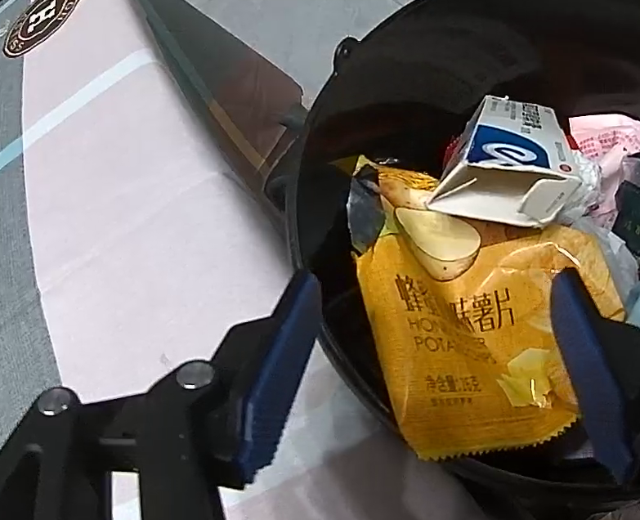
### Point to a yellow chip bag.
[486, 323]

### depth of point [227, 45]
50.0 centimetres.

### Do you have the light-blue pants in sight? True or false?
False.

